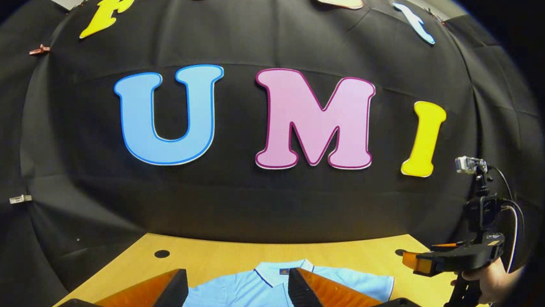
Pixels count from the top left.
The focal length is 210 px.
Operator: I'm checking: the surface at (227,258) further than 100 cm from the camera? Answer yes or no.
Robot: No
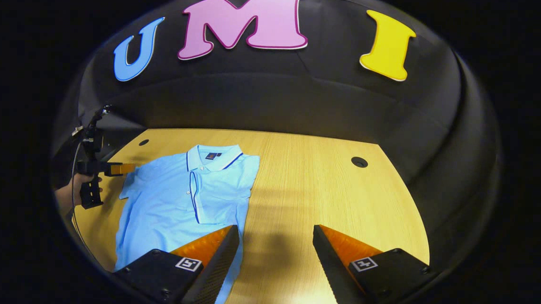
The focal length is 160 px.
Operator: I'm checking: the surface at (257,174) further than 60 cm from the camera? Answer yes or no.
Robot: No
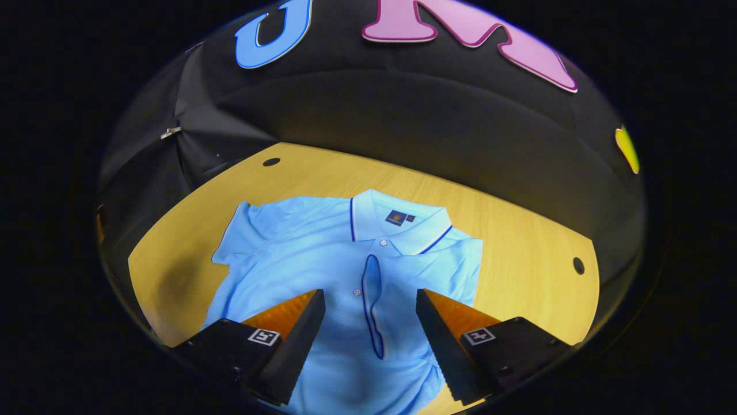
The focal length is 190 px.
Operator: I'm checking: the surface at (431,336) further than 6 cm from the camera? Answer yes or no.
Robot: Yes
